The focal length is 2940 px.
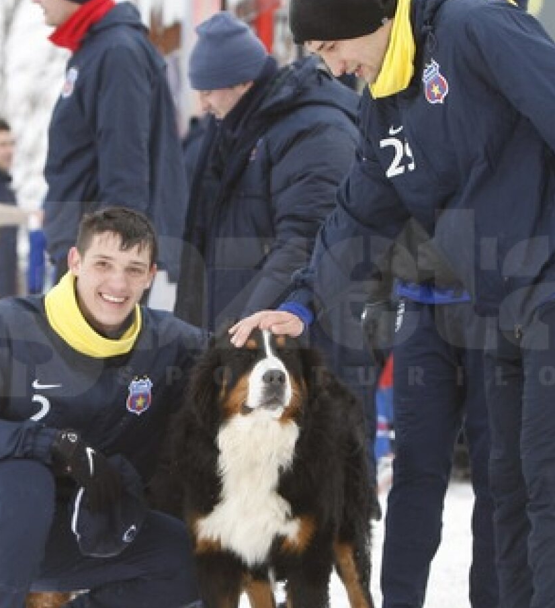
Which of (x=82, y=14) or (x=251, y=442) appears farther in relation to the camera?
(x=82, y=14)

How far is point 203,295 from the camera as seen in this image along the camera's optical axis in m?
10.6

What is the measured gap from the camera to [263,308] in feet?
30.9

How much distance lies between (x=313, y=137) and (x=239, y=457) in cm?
199

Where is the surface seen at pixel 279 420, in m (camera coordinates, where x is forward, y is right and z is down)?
(7.94, 0.01, 0.32)

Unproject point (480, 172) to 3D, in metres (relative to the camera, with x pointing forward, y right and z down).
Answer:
(6.94, 0.48, -0.31)

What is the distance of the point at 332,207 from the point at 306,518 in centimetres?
181

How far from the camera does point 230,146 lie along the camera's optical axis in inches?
394

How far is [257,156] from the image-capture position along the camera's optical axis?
9848 mm

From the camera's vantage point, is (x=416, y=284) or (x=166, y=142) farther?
(x=166, y=142)

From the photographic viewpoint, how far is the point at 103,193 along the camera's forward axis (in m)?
10.6

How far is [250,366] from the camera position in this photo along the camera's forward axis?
25.7ft

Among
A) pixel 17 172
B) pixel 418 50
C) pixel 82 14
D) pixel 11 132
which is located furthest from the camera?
pixel 17 172

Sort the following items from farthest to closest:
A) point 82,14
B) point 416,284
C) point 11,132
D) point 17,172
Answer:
point 17,172, point 11,132, point 82,14, point 416,284

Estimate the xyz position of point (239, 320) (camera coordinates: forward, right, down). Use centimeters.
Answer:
(946, -12, 5)

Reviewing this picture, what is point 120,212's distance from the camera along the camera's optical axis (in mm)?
8401

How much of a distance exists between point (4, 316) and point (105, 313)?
279mm

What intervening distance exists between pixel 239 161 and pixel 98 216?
1.59 meters

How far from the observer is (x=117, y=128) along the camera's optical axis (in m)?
10.6

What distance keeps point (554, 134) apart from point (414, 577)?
8.40ft

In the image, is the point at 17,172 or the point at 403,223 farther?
the point at 17,172

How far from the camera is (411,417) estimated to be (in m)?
8.92

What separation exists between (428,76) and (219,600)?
1653mm
